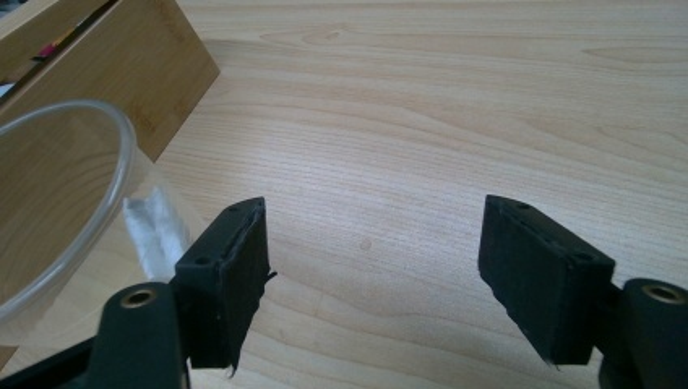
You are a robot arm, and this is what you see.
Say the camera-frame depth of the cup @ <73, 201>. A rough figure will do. 5 inches.
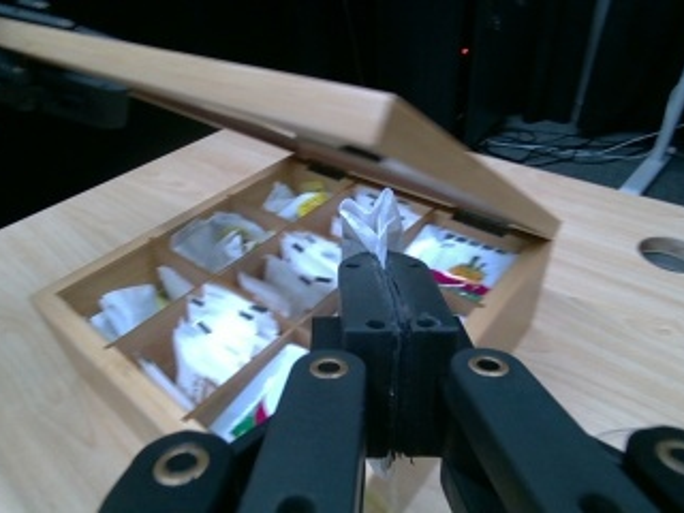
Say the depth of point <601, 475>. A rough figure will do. 2 inches.
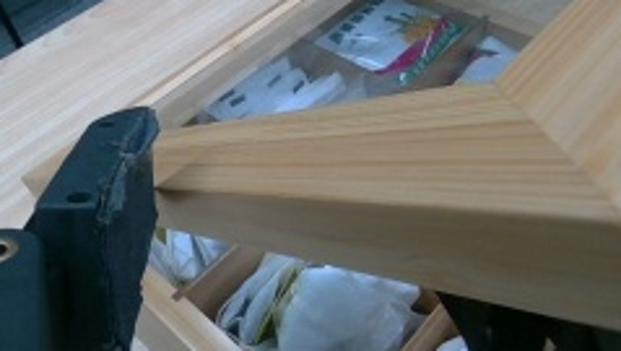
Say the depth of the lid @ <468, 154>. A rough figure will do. 3 inches.
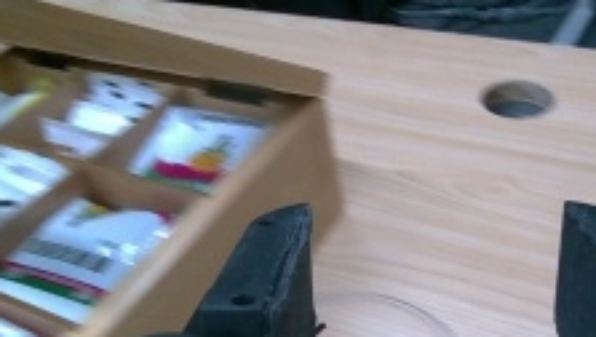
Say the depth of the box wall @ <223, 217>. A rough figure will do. 9 inches.
